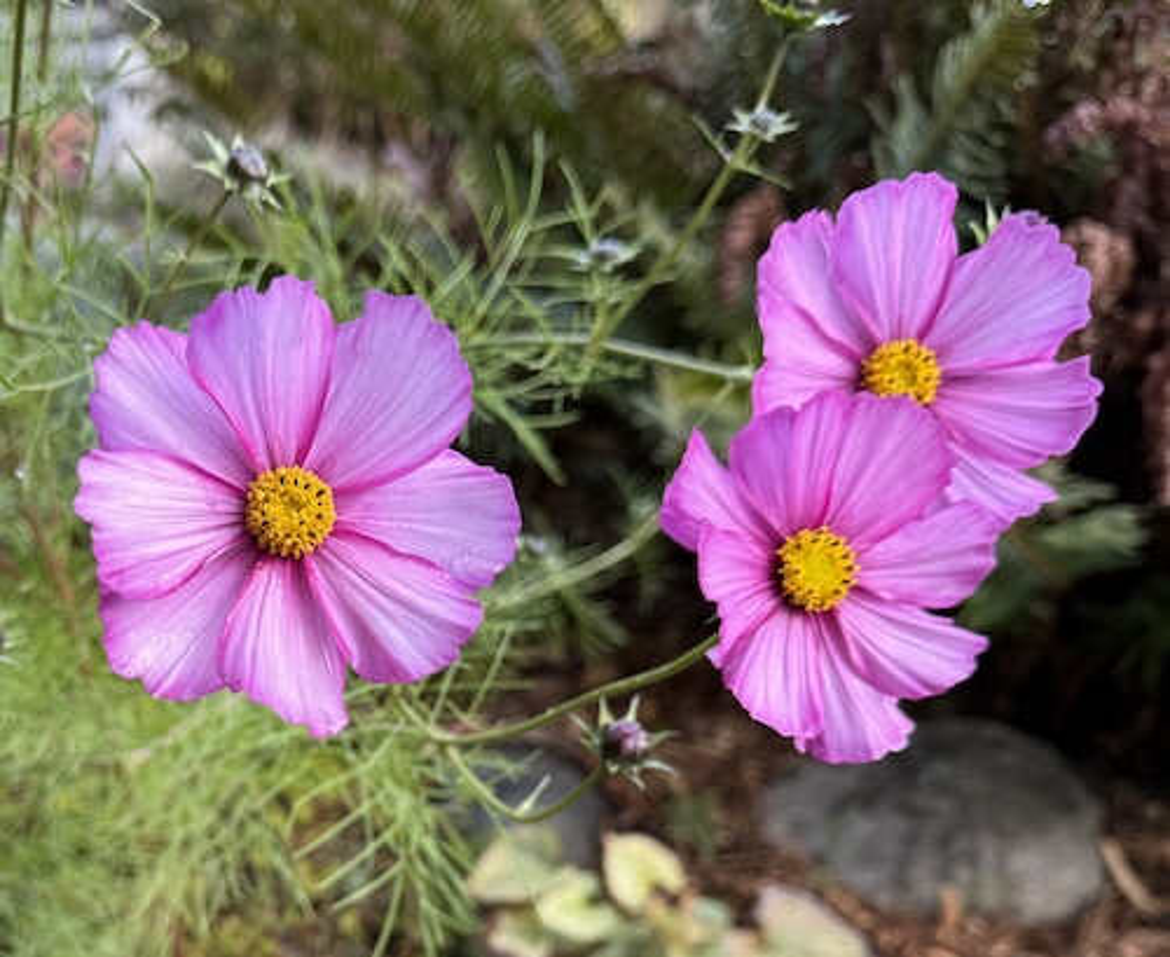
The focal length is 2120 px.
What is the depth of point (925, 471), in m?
0.364
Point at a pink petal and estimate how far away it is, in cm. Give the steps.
Position in the image: (803, 319)
Edge pixels: (803, 216), (806, 401)
Span in the image = √((806 − 803)² + (401 − 216)²) = 185 px
Physical span ≈ 3.4 cm
Depth = focal length × physical span ÷ span in the image = 2120 × 3.4 ÷ 185 = 39.0 cm
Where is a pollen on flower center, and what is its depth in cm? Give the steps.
Position in the image: (288, 511)
Edge pixels: (274, 469), (303, 555)
Span in the image = √((303 − 274)² + (555 − 469)²) = 91 px
Physical span ≈ 1.5 cm
Depth = focal length × physical span ÷ span in the image = 2120 × 1.5 ÷ 91 = 34.9 cm
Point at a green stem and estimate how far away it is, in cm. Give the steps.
Position in the image: (579, 700)
Edge pixels: (436, 742), (717, 642)
Span in the image = √((717 − 436)² + (742 − 642)²) = 298 px
Physical span ≈ 5.4 cm
Depth = focal length × physical span ÷ span in the image = 2120 × 5.4 ÷ 298 = 38.4 cm
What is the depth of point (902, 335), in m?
0.396
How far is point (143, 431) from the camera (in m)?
0.363
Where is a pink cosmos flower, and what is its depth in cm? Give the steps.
Position in the image: (288, 499)
Edge pixels: (288, 279), (288, 719)
Span in the image = 719 − 279 = 440 px
Physical span ≈ 7.5 cm
Depth = focal length × physical span ÷ span in the image = 2120 × 7.5 ÷ 440 = 36.1 cm
